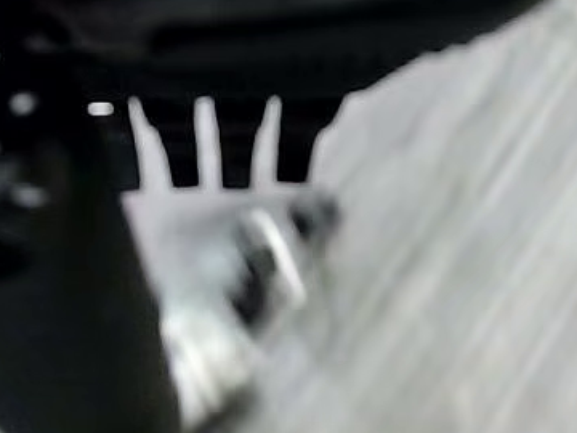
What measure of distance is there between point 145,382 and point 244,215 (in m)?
0.424

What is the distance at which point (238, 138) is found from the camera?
0.125m

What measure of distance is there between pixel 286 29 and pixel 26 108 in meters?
0.032

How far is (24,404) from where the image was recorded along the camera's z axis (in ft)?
0.198

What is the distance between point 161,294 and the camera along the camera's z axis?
1.573 feet

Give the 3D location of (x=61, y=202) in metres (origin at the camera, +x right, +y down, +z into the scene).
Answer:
(-0.020, -0.001, 0.041)

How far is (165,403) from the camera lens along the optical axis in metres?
0.082

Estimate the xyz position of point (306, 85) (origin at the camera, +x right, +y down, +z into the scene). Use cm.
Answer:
(0.3, -1.9, 7.2)

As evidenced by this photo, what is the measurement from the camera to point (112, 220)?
51 millimetres

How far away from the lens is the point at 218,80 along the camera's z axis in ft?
0.210

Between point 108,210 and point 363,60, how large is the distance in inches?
1.59

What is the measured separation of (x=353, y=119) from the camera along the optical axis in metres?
0.547

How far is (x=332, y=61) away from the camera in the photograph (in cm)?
6.7

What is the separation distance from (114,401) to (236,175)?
8.7cm

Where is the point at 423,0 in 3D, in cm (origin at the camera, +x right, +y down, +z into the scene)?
(1.4, -2.3, 5.3)

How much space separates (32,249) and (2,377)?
0.88 inches

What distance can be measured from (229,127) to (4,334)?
0.269 ft

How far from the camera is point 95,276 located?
4.9cm
